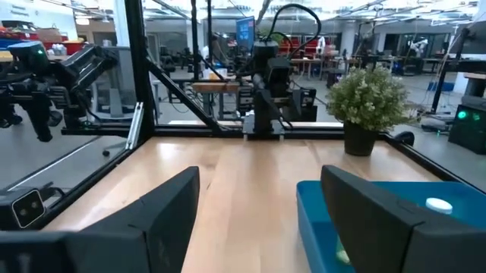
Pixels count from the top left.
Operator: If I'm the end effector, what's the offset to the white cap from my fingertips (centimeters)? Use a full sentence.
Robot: Your fingertips get to the white cap if you move the hand 24.3 centimetres right, 13.9 centimetres down and 17.3 centimetres forward.
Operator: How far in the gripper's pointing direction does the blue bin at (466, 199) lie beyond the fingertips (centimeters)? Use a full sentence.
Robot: Counting only the direction the gripper points, the blue bin at (466, 199) is ahead of the jaw tips by 20.8 centimetres.
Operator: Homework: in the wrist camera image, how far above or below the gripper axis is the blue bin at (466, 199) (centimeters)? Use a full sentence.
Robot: In end-effector coordinates, the vertical delta from the gripper's pointing axis to the blue bin at (466, 199) is 15.6 centimetres down.
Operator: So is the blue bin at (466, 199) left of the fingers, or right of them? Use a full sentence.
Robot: Compared with the jaws, the blue bin at (466, 199) is off to the right.
